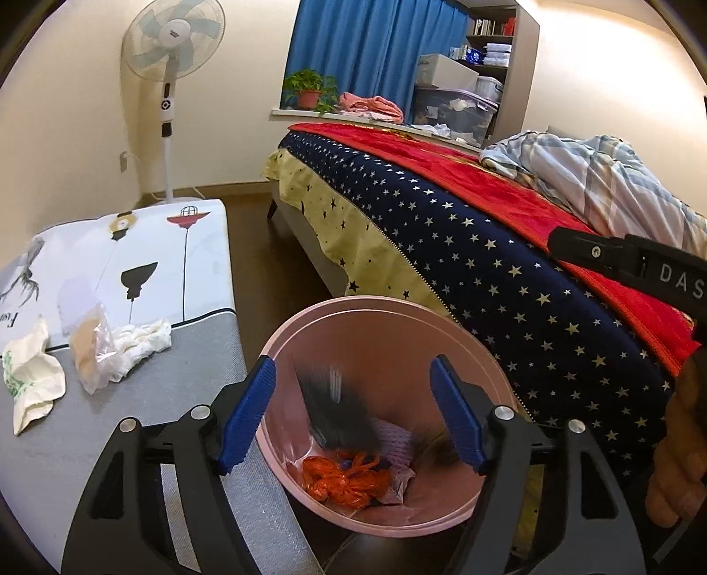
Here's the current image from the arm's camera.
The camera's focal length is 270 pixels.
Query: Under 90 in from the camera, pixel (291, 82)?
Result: yep
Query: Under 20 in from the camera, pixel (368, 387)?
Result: yep
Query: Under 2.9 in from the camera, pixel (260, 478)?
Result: nope
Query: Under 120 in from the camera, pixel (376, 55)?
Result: yep
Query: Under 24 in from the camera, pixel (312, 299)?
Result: nope
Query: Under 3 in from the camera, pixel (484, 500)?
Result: yep
